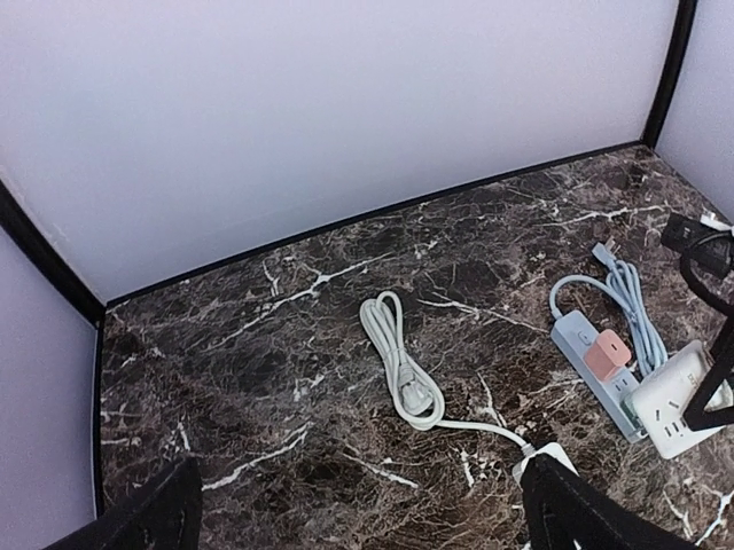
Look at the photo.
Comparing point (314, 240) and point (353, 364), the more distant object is point (314, 240).
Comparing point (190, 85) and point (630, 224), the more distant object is point (630, 224).
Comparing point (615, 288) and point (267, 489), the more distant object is point (615, 288).
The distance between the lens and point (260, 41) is 39.6 centimetres.
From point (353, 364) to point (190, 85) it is 38.7 centimetres.
